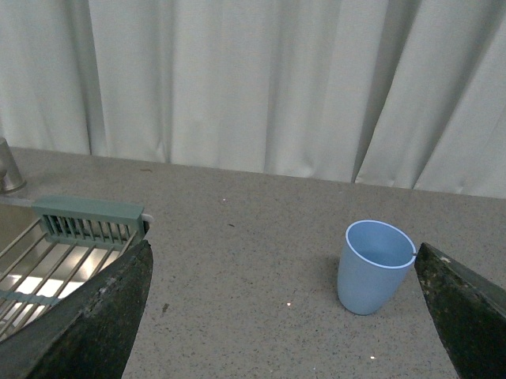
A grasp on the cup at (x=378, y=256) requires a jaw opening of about 7 cm.
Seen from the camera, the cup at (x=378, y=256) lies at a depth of 41 cm.
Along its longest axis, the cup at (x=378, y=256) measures 12 cm.
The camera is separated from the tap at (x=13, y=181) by 58 cm.
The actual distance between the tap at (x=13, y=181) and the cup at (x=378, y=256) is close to 64 cm.
